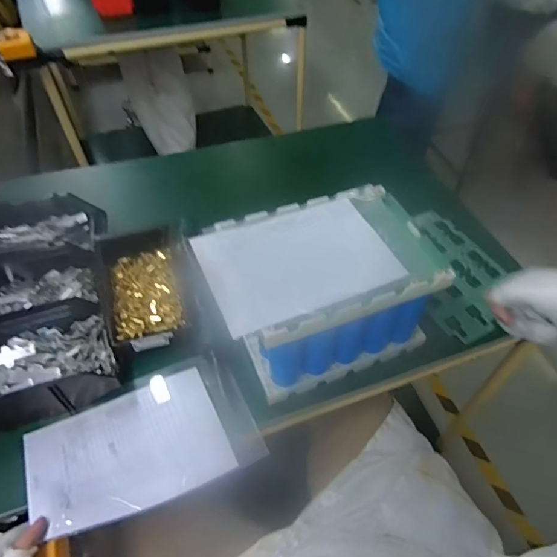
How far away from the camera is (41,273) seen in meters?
0.644

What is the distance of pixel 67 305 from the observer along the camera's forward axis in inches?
22.34

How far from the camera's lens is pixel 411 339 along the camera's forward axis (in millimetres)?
587

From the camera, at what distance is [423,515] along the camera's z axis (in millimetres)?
461

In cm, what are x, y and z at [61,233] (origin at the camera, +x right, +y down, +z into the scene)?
(-33.7, -6.8, 70.8)

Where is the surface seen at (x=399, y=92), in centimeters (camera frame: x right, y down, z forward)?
(45.7, -69.1, 162.9)

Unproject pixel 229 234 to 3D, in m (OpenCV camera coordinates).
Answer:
(-0.056, -0.051, 0.524)

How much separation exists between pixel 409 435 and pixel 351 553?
0.805 ft

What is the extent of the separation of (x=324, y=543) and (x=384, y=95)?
63.99 inches

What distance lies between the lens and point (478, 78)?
1.555 m

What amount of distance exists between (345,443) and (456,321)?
24.8 centimetres

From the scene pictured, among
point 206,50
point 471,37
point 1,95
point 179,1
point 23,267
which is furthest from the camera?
point 206,50

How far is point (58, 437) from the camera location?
0.526 m

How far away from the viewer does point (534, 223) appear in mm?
2109

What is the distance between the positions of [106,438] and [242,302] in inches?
9.67

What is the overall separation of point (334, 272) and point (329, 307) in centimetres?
5.3

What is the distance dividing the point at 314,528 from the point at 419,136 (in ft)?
5.343

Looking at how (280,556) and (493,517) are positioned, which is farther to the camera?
(493,517)

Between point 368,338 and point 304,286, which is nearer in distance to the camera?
point 304,286

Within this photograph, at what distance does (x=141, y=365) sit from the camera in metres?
0.583

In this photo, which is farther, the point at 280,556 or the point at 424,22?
the point at 424,22

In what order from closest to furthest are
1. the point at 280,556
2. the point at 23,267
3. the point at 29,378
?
the point at 280,556
the point at 29,378
the point at 23,267

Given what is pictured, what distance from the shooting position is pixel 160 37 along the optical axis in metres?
1.278
